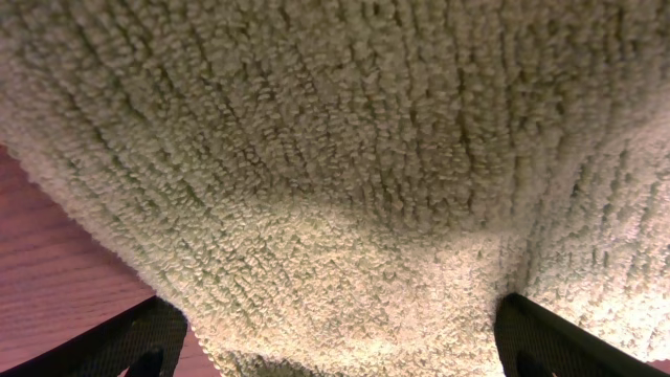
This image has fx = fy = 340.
Estimate the vertical offset, in the end effector's frame, from the end-effector axis to the fuzzy cloth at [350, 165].

up: 4.6 cm

What's the horizontal offset of the fuzzy cloth from the tool tip in this view?

right: 0.4 cm

